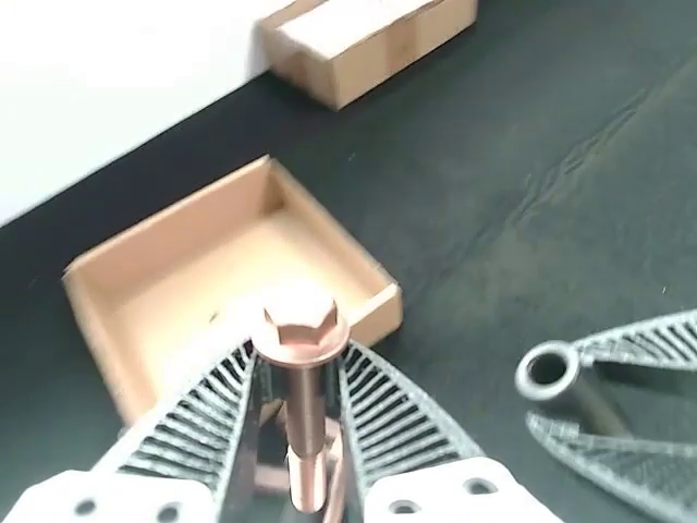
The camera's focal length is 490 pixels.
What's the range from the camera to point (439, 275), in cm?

That's 33.5 centimeters.

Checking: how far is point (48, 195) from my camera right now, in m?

About 0.419 meters.

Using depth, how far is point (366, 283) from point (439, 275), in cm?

That's roughly 5.4 centimeters.

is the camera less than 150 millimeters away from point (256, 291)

No

